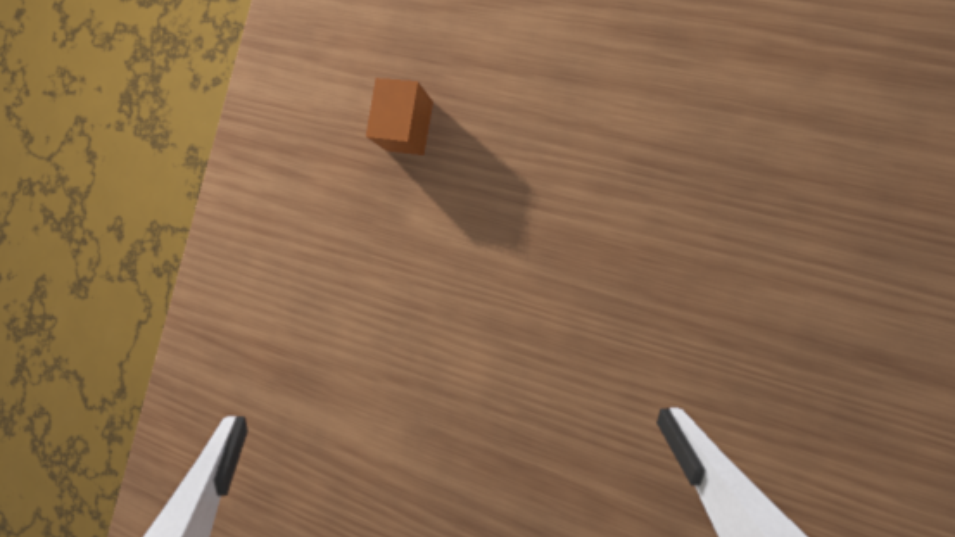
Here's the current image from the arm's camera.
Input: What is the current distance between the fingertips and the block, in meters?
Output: 0.289 m.
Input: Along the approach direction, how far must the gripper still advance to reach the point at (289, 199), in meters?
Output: 0.328 m.
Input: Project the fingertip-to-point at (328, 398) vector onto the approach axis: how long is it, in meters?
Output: 0.240 m.
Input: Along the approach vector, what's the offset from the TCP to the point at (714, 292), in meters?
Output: 0.212 m.
